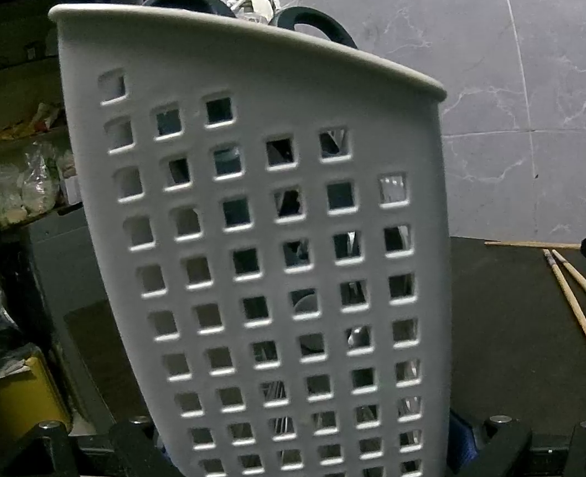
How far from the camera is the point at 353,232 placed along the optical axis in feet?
0.225

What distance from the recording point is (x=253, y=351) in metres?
0.073

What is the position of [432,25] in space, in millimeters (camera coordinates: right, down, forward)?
(186, -305, 503)

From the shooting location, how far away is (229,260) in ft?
0.224

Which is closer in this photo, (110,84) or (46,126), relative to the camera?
(110,84)

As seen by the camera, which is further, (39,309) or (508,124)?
(39,309)

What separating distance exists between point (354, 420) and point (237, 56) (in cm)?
6.9

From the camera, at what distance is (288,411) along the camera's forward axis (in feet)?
0.244

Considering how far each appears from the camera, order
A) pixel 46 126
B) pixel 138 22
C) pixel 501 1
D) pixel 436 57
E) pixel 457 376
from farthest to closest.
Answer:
pixel 46 126 > pixel 436 57 > pixel 501 1 > pixel 457 376 > pixel 138 22

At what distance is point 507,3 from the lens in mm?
408

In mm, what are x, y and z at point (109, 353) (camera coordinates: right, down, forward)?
(-168, 99, 341)

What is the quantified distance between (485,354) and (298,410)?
0.206m

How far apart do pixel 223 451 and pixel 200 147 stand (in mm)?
58

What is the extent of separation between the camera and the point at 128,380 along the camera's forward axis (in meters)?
0.281

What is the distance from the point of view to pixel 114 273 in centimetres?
6.8

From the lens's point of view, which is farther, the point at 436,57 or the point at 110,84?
the point at 436,57

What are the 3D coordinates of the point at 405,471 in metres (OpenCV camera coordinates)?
(0.025, 0.052, 0.080)

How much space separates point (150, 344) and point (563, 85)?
1.661 ft

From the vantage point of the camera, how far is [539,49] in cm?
39.6

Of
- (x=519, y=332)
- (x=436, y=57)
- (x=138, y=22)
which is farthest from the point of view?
(x=436, y=57)

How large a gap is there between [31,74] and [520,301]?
219.2 centimetres

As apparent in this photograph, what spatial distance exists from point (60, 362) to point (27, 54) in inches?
59.15

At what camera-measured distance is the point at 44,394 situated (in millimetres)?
1303
